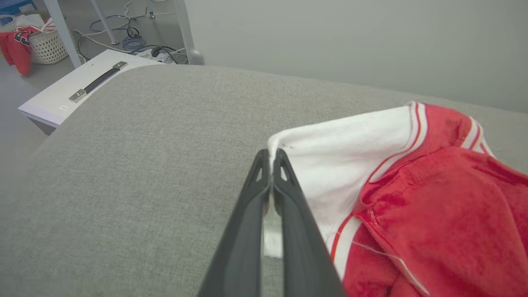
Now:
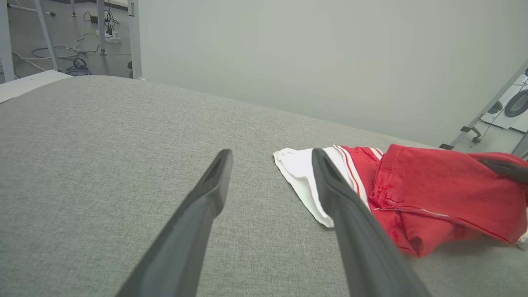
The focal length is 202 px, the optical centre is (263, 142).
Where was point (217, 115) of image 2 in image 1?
[300, 122]
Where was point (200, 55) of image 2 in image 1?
[259, 14]
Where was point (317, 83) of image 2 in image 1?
[423, 34]
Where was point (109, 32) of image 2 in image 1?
out of view
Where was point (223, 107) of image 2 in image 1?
[304, 103]
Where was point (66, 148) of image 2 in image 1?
[130, 205]
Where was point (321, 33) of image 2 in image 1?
out of view
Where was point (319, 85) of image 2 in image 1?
[425, 37]
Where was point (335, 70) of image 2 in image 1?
[456, 14]
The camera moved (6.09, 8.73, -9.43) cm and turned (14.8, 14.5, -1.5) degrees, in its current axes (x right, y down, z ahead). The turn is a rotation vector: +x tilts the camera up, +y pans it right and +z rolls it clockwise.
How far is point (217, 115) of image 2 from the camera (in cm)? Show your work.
In image 1: (300, 122)
Lens distortion: small
Without the rotation = (300, 122) rotated by (-14.8, -14.5, 1.5) degrees = (248, 175)
Disparity in y = 175 - 115 = 60 px
Pixels from centre = 175 - 142 = 33 px
Depth = (focal length * move down - pixels from centre * move ahead) / disparity = (202 * 8.73 - 33 * (-9.43)) / 60 = (1763.46 - (-311.19)) / 60 = 2074.65 / 60 = 34.6 cm
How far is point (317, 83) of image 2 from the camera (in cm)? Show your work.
In image 1: (423, 34)
Lens distortion: too large to triangulate
Depth ~ 64.9 cm
